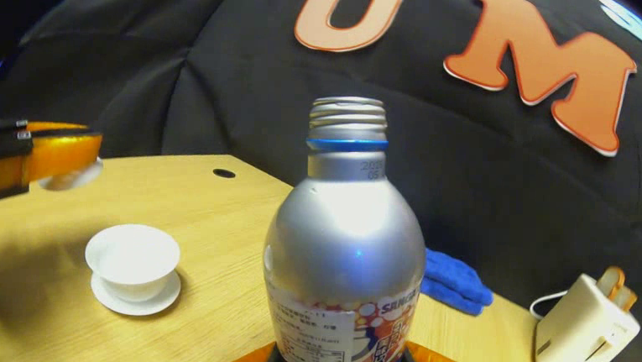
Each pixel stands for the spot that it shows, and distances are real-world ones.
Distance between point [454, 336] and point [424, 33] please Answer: 55.0 centimeters
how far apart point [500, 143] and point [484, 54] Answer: 17.2 centimeters
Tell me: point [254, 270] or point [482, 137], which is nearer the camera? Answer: point [254, 270]
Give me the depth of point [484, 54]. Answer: 33.4 centimeters
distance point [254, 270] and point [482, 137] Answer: 39.6 centimeters
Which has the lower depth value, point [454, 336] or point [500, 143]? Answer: point [454, 336]
